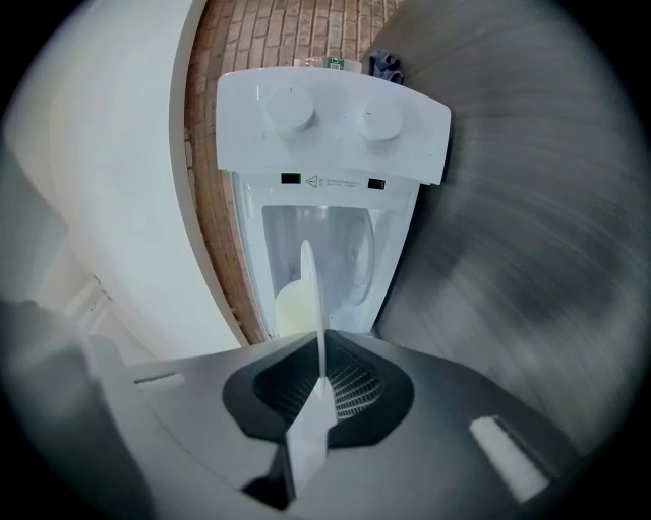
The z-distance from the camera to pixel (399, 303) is 10.3 in.
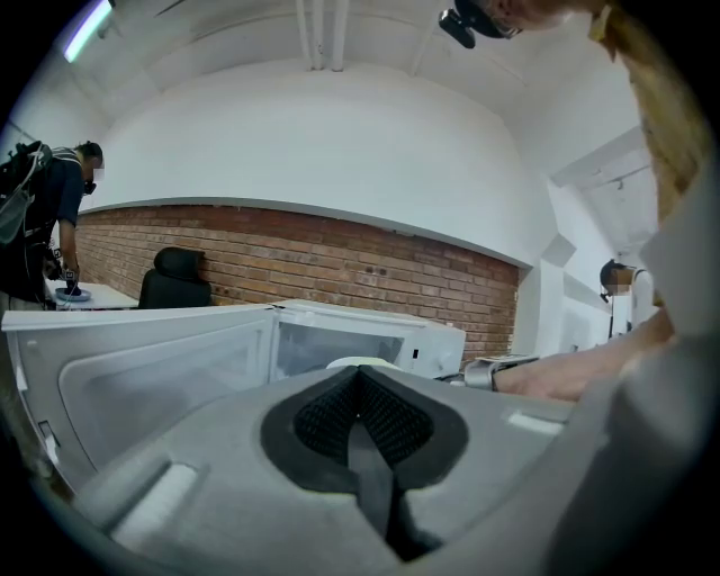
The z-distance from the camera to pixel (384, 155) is 30.6 in.
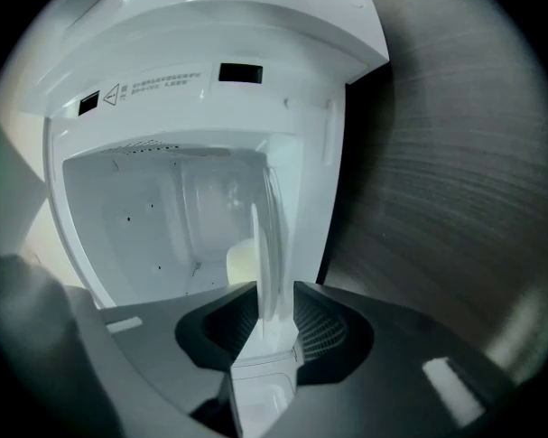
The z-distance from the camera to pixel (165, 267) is 8.9 in.
